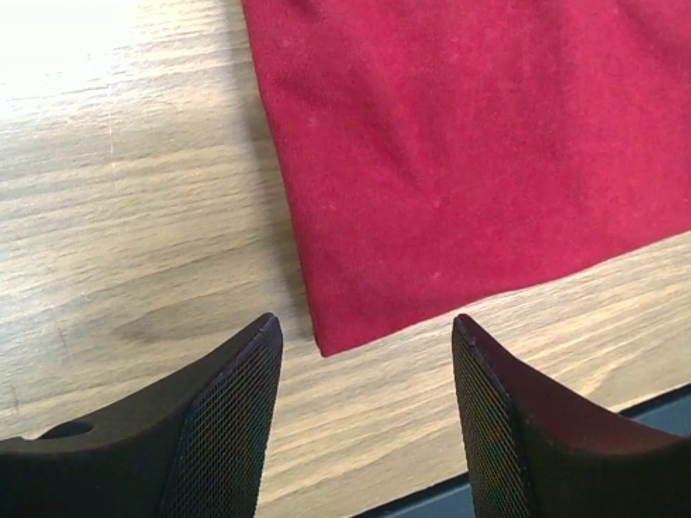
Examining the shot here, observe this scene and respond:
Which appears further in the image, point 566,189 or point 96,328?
point 566,189

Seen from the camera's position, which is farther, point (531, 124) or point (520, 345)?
point (520, 345)

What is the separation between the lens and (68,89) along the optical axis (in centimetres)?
17.2

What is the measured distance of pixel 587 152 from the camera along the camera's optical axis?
0.23 metres

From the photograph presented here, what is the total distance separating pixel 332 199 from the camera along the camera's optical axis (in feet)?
0.65

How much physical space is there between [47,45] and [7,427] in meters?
0.12

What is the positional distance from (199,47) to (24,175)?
6.7 centimetres

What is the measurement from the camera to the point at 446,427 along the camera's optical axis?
0.820 ft

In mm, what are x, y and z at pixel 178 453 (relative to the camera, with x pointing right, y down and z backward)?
(-23, 27, -78)

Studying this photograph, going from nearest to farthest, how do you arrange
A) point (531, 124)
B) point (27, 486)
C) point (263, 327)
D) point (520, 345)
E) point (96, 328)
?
point (27, 486), point (263, 327), point (96, 328), point (531, 124), point (520, 345)

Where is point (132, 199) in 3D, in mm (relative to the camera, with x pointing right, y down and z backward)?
(-69, -20, -186)

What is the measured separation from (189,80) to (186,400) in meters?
0.12

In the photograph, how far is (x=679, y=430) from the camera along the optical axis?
304 millimetres

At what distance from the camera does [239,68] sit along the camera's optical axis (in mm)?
185

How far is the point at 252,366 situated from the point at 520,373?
5.5 centimetres

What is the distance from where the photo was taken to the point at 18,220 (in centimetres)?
17.8

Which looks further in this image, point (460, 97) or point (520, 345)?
point (520, 345)

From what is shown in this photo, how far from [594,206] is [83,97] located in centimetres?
20.1

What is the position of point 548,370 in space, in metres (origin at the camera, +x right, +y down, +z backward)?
(0.098, 0.054, -0.261)

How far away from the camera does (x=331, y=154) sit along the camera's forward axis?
195mm

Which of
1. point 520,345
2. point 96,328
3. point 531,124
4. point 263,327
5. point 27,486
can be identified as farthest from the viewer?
point 520,345

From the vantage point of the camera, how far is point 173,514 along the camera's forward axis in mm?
77

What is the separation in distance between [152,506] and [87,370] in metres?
0.14
